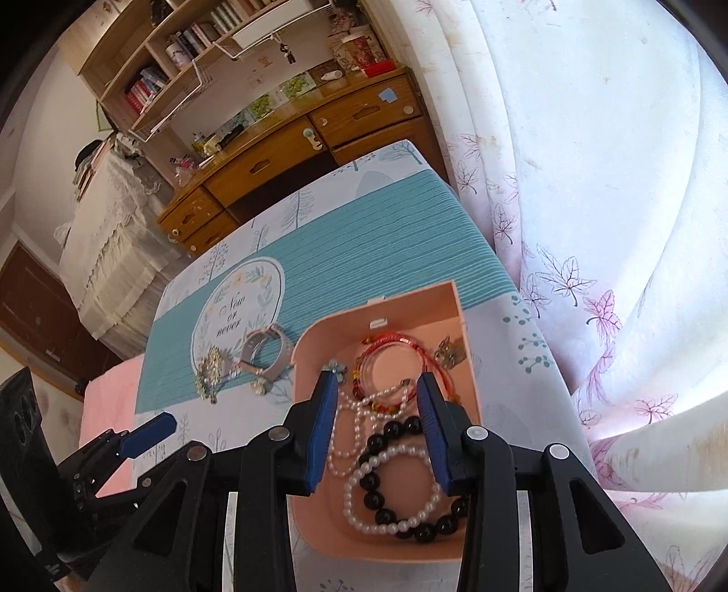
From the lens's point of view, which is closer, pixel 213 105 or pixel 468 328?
pixel 468 328

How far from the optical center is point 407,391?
20.5 centimetres

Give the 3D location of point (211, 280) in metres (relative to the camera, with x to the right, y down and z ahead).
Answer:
(-0.308, -0.062, 0.456)

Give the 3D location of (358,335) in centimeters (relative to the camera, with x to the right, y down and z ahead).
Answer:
(-1.5, 1.9, 24.1)

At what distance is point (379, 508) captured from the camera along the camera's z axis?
164mm

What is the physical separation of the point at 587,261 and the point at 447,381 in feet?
0.791

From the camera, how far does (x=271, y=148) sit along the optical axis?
79.5 cm

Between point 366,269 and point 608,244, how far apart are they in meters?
0.275

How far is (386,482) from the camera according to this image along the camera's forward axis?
0.585 feet

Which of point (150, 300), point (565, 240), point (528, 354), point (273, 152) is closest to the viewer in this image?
point (528, 354)

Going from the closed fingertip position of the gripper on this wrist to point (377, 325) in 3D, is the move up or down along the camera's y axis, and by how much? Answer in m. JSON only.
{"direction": "up", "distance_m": 0.027}

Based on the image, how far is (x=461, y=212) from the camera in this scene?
28.7cm

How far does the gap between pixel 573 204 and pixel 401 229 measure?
0.200m

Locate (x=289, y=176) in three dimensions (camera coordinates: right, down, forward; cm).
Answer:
(-31.6, -50.0, 90.2)

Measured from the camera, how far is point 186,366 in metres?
0.362

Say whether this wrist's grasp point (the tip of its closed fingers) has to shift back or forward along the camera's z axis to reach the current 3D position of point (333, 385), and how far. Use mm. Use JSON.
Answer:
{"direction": "back", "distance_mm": 19}

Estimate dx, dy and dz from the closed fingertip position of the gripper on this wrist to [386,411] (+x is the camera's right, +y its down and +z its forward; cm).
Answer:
(0.7, 3.9, 7.6)

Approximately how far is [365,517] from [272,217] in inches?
18.96

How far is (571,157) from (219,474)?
12.57 inches

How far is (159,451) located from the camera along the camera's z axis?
301mm

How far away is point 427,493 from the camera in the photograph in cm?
16.3

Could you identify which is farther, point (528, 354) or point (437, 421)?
point (528, 354)

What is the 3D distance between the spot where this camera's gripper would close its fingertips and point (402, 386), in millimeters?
89

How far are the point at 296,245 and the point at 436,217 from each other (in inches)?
7.90

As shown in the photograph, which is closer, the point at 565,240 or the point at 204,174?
the point at 565,240

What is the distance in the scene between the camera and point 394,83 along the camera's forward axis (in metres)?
0.642

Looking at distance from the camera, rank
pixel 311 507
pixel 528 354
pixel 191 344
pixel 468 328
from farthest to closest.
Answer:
1. pixel 191 344
2. pixel 468 328
3. pixel 528 354
4. pixel 311 507
